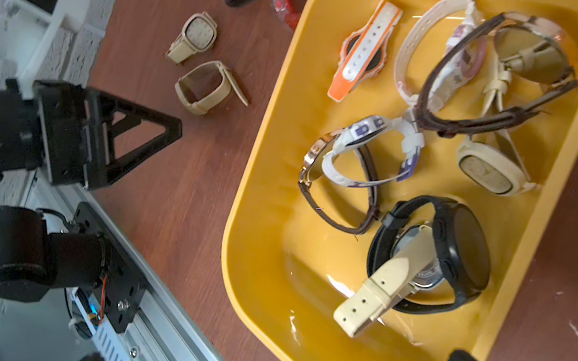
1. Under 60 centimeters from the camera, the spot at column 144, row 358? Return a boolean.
true
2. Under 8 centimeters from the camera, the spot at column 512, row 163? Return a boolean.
false
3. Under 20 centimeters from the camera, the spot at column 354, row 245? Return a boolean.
false
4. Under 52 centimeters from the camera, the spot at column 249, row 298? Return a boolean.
true
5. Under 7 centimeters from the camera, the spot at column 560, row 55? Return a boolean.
false
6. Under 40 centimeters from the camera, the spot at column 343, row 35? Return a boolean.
true
